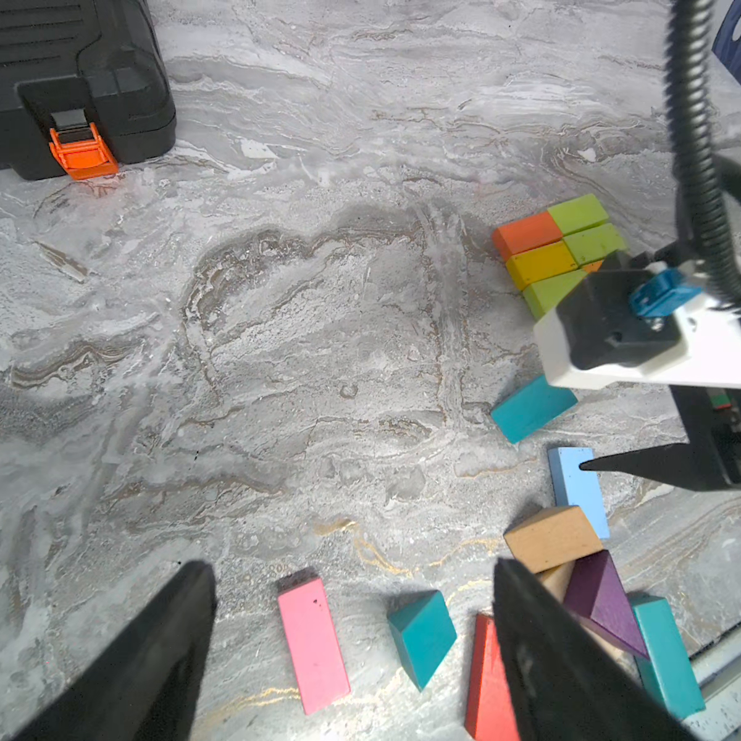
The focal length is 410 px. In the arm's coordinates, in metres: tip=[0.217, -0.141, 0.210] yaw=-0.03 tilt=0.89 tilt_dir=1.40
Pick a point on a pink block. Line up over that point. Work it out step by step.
Pink block: pixel (322, 677)
Where the gripper would land: (309, 556)
Error right in the image: about 0.009 m
Error up in the image: about -0.061 m
Image right, in the arm's axes = (cos(yaw), sin(yaw)) = (cos(-0.03), sin(-0.03)) = (1.000, -0.030)
Image up, in the arm's axes = (-sin(yaw), cos(yaw)) = (0.030, 1.000)
Move = error right * image right + error up * image up = 0.009 * (1.000, -0.030) + (-0.061) * (0.030, 1.000) = (0.007, -0.061) m
Goal = tip + move = (0.217, -0.141) + (0.007, -0.061) = (0.224, -0.202) m
Length of the move = sqrt(0.007^2 + (-0.061)^2) = 0.061 m
Lined up before the move (within 0.02 m)? 0.061 >= 0.02, so no
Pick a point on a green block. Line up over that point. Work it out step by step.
Green block: pixel (577, 214)
Where the gripper would land: (309, 556)
Error right in the image: about 0.245 m
Error up in the image: about 0.277 m
Image right, in the arm's axes = (cos(yaw), sin(yaw)) = (cos(-0.03), sin(-0.03)) = (1.000, -0.030)
Image up, in the arm's axes = (-sin(yaw), cos(yaw)) = (0.030, 1.000)
Move = error right * image right + error up * image up = 0.245 * (1.000, -0.030) + 0.277 * (0.030, 1.000) = (0.253, 0.270) m
Goal = tip + move = (0.217, -0.141) + (0.253, 0.270) = (0.470, 0.129) m
Length of the move = sqrt(0.253^2 + 0.270^2) = 0.370 m
Lined up before the move (within 0.02 m)? 0.370 >= 0.02, so no
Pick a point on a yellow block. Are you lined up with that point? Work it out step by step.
Yellow block: pixel (548, 260)
Where the gripper would land: (309, 556)
Error right in the image: about 0.205 m
Error up in the image: about 0.226 m
Image right, in the arm's axes = (cos(yaw), sin(yaw)) = (cos(-0.03), sin(-0.03)) = (1.000, -0.030)
Image up, in the arm's axes = (-sin(yaw), cos(yaw)) = (0.030, 1.000)
Move = error right * image right + error up * image up = 0.205 * (1.000, -0.030) + 0.226 * (0.030, 1.000) = (0.212, 0.220) m
Goal = tip + move = (0.217, -0.141) + (0.212, 0.220) = (0.429, 0.079) m
Length of the move = sqrt(0.212^2 + 0.220^2) = 0.306 m
Lined up (within 0.02 m)? 0.306 >= 0.02, so no
